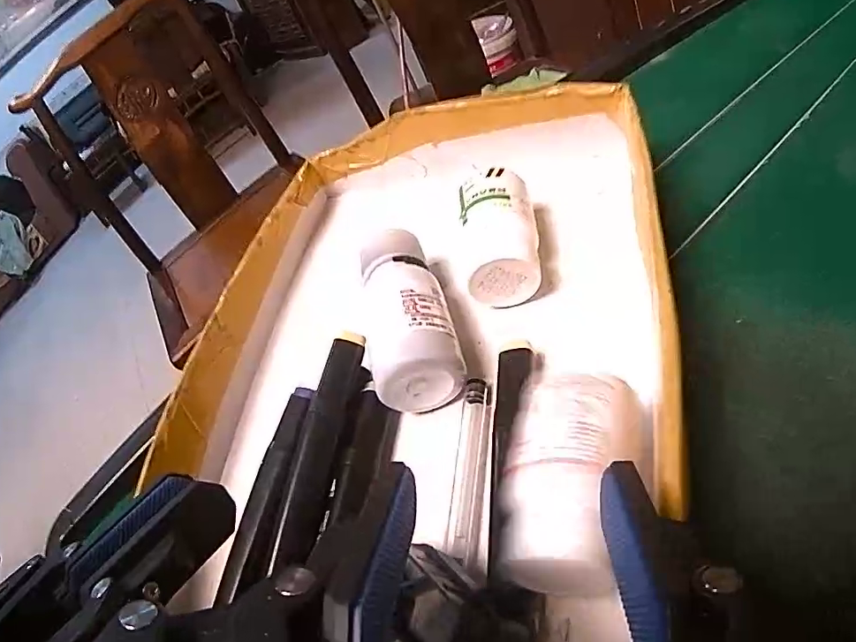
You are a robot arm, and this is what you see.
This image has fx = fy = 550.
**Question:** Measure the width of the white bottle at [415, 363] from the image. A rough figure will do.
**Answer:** 31 mm.

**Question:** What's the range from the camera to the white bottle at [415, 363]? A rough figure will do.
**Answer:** 192 mm.

